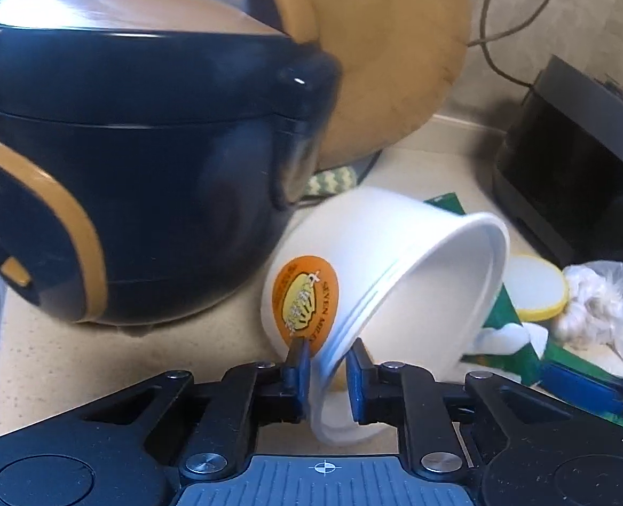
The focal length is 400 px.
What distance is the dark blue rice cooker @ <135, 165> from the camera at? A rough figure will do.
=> 13 centimeters
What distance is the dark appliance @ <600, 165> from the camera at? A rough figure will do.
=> 36 centimeters
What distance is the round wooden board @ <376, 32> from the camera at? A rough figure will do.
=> 34 centimeters
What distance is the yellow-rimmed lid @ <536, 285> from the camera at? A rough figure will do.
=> 32 centimeters
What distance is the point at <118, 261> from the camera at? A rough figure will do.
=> 16 centimeters
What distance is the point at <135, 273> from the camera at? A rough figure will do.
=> 17 centimeters
